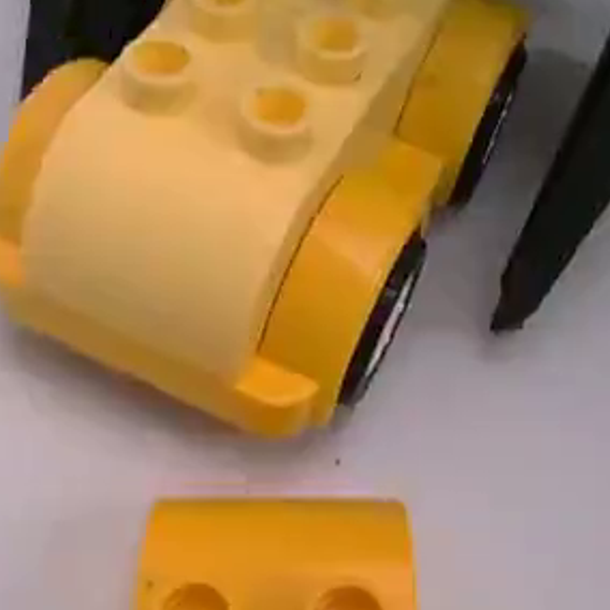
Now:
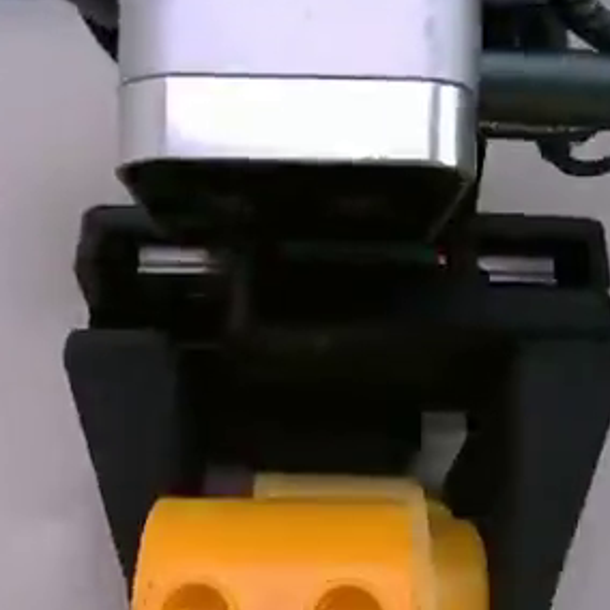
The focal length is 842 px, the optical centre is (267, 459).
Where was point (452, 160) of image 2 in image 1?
moved
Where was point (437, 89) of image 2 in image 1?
out of view
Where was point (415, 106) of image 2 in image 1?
out of view
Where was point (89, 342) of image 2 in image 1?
moved
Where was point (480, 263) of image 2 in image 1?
out of view
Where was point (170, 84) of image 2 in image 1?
moved
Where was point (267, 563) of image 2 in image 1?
moved
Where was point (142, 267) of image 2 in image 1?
out of view
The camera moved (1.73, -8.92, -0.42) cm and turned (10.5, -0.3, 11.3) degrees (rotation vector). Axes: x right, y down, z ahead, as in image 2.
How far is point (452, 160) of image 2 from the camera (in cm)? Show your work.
In image 1: it moved, so can't triangulate
Depth by eye ≈ 9.4 cm
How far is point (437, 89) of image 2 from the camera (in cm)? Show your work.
In image 1: out of view, so can't triangulate
Depth by eye ≈ 9.2 cm
